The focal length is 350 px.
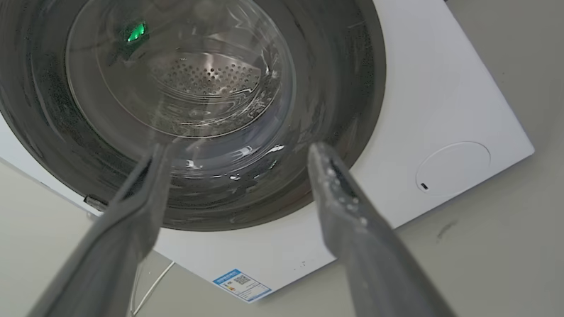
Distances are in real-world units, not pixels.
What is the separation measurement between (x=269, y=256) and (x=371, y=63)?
443 mm

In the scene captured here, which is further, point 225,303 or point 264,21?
point 225,303

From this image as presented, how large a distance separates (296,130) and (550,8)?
68.1 cm

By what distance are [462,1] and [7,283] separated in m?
1.657

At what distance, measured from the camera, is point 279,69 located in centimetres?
45.8

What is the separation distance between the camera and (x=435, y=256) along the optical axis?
2.122 ft

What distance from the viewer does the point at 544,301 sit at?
0.510 m

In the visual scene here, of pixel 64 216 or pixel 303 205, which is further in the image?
pixel 64 216

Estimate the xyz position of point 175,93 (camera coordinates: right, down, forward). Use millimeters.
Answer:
(-160, -98, 503)

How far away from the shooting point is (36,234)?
120.2 cm

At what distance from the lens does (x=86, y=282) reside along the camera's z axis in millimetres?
66

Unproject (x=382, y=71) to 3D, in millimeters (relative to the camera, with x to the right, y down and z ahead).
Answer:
(115, -101, 417)

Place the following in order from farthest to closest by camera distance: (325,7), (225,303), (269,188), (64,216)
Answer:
(64,216) → (225,303) → (269,188) → (325,7)

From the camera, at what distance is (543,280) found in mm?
525

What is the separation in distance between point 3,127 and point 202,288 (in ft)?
2.427

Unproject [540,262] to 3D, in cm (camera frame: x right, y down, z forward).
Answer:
(36.4, 14.6, 54.0)

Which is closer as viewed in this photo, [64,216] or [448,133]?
[448,133]

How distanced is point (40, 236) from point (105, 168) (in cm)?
98.9

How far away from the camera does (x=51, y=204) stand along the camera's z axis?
50.95 inches

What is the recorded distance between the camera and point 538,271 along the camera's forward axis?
1.754 ft

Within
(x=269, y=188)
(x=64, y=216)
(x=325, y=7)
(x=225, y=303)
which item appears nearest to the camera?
(x=325, y=7)

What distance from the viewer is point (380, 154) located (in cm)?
57.3

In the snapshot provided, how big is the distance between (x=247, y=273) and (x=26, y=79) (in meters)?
0.540
